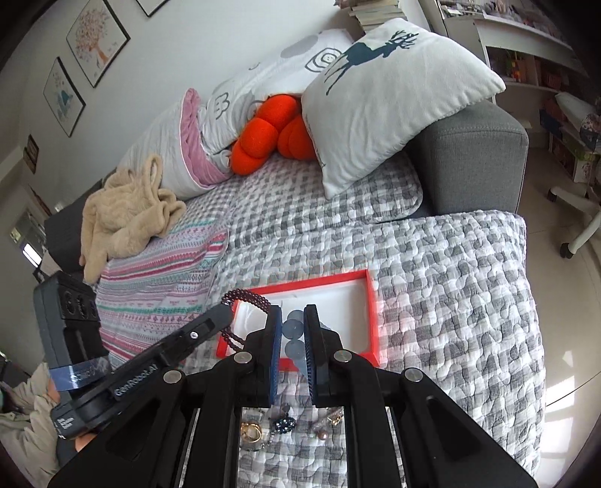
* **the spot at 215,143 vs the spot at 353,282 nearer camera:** spot at 353,282
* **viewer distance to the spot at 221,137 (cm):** 79.4
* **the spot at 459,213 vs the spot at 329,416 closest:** spot at 329,416
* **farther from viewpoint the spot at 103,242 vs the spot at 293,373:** spot at 103,242
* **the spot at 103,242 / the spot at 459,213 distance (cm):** 164.2
